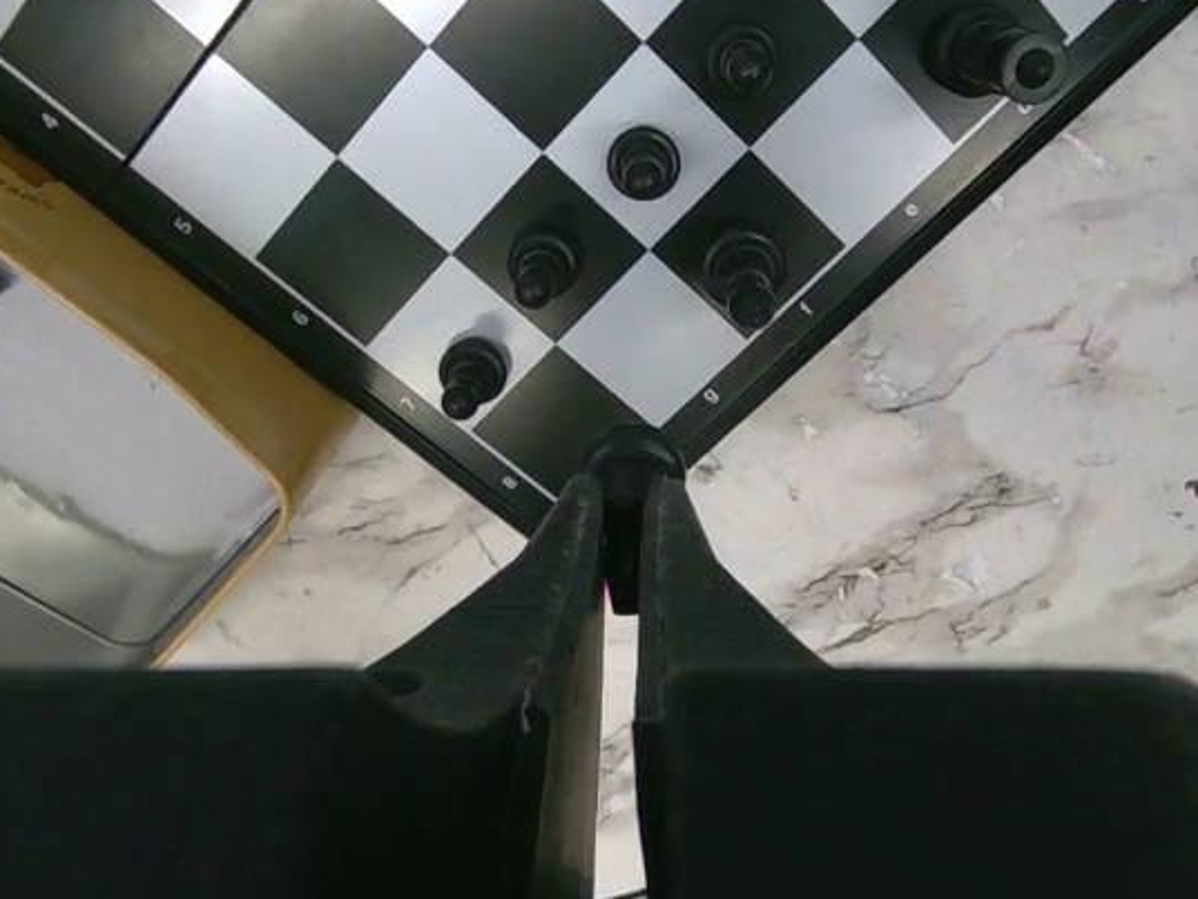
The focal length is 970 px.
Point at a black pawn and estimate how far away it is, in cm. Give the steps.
Position in the image: (474, 373)
Edges: (475, 337), (475, 413)
Apparent size = 413 − 337 = 76 px
Real size ≈ 1.8 cm
Depth = focal length × real size ÷ apparent size = 970 × 1.8 ÷ 76 = 23.0 cm
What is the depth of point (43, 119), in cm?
20.4
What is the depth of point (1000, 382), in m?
0.253
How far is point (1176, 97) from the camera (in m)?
0.224
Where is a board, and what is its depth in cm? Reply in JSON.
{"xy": [329, 39], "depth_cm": 19.9}
